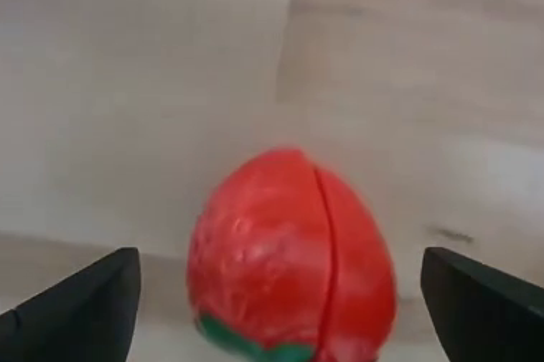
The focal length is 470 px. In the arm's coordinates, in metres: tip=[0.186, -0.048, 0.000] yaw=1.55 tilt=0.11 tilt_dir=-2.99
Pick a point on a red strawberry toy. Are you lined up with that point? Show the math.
Red strawberry toy: at (293, 276)
Where the gripper would land: (296, 268)
Offset right in the picture: about -0.002 m
Offset up in the picture: about 0.009 m
Picture right, in the arm's axes = (cos(yaw), sin(yaw)) = (cos(1.55), sin(1.55)) = (0.021, 1.000)
Picture up, in the arm's axes = (-sin(yaw), cos(yaw)) = (-1.000, 0.021)
Move = offset right * picture right + offset up * picture up = -0.002 * (0.021, 1.000) + 0.009 * (-1.000, 0.021) = (-0.009, -0.002) m
New position = tip + move = (0.186, -0.048) + (-0.009, -0.002) = (0.177, -0.050) m
Distance to move = sqrt((-0.009)^2 + (-0.002)^2) = 0.009 m
Lined up (within 0.02 m)? 0.009 < 0.02, so yes
